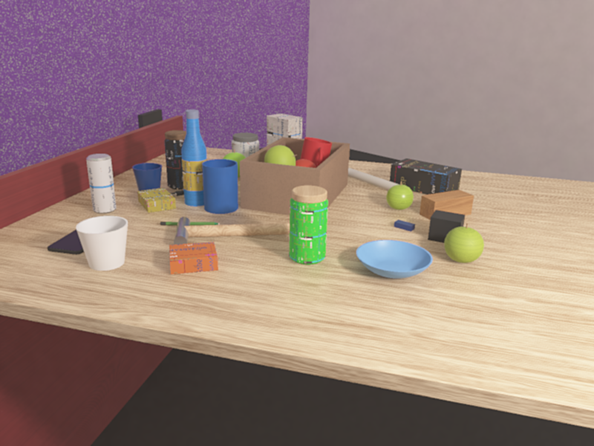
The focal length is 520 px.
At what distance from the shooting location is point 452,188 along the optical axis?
4.641ft

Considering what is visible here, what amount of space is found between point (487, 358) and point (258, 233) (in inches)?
21.50

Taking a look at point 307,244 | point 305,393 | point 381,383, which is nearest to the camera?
point 381,383

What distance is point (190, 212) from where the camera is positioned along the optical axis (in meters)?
1.25

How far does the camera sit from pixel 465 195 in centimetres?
126.2

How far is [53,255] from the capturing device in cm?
101.2

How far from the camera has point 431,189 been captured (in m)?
1.41

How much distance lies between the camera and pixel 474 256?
0.99 meters

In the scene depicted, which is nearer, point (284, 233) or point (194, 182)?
point (284, 233)

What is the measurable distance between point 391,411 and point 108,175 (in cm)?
117.1

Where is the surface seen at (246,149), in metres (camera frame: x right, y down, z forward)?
(-0.156, -0.227, 1.593)

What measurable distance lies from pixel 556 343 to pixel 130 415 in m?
1.36

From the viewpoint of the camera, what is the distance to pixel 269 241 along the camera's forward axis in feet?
3.61

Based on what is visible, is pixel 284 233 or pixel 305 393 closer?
pixel 284 233

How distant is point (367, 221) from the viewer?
4.017 ft

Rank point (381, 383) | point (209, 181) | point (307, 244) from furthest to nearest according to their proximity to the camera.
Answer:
point (209, 181), point (307, 244), point (381, 383)

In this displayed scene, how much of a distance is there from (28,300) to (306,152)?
77.2cm

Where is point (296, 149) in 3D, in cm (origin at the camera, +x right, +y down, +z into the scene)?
(-0.1, -21.2, 149.1)

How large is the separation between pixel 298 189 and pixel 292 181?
0.791 ft

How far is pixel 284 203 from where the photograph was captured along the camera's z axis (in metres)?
1.24

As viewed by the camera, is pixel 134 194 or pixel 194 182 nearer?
pixel 194 182

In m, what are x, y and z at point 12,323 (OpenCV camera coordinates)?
(-0.654, 0.231, 1.192)

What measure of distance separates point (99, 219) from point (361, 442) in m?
1.07
